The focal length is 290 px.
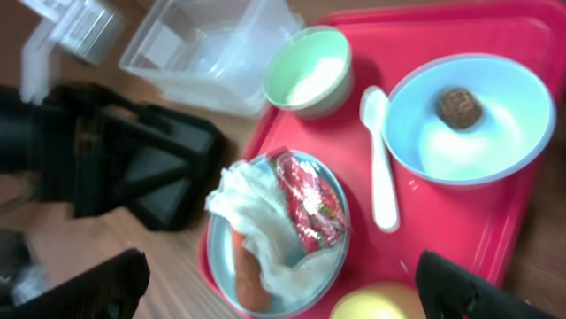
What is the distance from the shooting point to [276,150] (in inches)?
15.34

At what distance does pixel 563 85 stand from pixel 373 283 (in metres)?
0.24

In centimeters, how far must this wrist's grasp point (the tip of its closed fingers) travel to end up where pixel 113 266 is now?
4.9

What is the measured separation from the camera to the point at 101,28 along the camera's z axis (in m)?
0.18

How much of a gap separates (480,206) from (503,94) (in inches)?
3.87

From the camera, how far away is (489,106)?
0.853 feet

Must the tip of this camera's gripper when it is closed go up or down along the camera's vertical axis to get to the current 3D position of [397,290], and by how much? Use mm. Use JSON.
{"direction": "down", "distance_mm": 67}

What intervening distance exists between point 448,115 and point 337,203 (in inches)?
5.18

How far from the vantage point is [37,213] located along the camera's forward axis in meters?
0.75

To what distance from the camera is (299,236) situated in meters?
0.29

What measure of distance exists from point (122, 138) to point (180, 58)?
520 millimetres

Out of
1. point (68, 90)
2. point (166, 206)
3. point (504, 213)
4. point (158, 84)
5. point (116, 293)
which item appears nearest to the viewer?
point (116, 293)

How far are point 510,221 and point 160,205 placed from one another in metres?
0.46

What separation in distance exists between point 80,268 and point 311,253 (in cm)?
50.0

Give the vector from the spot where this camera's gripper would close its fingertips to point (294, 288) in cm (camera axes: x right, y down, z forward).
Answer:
(1.4, 8.6, 17.3)

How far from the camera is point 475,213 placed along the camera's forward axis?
24.4 centimetres

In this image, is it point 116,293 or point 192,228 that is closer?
point 116,293

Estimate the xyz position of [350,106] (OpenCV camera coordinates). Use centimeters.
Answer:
(8.7, -6.4, 35.4)

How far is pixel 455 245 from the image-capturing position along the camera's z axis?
0.24 metres

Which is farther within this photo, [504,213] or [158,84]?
[158,84]

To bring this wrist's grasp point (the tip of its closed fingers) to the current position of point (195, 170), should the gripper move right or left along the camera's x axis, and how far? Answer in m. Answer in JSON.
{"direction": "left", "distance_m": 0.063}

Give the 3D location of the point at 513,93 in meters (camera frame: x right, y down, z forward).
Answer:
(0.193, -0.054, 0.235)

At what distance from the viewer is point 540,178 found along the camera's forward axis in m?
0.23

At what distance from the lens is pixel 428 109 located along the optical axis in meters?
0.28

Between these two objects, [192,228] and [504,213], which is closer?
[504,213]

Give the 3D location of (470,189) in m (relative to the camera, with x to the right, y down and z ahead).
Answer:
(0.169, 0.027, 0.252)

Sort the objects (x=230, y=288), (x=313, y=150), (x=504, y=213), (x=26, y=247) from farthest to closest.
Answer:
(x=26, y=247) > (x=313, y=150) > (x=230, y=288) > (x=504, y=213)
